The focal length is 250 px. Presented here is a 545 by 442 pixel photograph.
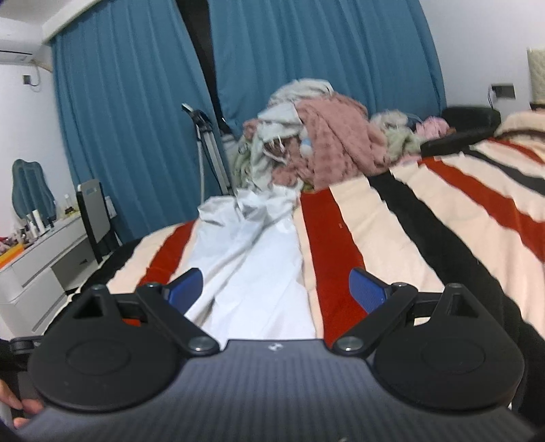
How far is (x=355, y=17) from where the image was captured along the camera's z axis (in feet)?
4.516

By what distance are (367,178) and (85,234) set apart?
5.545 feet

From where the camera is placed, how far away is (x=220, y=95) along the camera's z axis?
5.107 feet

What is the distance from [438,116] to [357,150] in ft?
3.728

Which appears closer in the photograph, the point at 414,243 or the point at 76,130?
the point at 414,243

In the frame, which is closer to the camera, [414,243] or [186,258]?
[414,243]

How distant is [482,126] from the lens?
1128mm

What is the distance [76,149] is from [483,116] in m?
3.039

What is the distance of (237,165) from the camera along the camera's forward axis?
5.037 ft

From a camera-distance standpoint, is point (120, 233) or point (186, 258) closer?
point (186, 258)

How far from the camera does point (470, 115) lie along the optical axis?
123.0 cm

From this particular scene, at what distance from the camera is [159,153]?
1.653 metres

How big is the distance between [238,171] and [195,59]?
2.913ft

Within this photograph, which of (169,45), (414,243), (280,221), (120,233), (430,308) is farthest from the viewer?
(120,233)

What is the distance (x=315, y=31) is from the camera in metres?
1.427

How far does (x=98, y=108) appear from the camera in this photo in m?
1.503

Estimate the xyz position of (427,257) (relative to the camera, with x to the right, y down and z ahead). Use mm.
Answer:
(267, 84, 385)

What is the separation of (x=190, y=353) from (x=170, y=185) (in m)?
1.860

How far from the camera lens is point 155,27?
1348 mm

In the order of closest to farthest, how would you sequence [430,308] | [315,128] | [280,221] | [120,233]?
[430,308], [280,221], [315,128], [120,233]

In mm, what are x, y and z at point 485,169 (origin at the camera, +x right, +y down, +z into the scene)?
(617, -120, 549)

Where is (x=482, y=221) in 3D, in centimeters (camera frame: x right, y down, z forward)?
(42.3, 2.4, 39.1)

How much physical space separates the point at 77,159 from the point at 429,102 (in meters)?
2.928
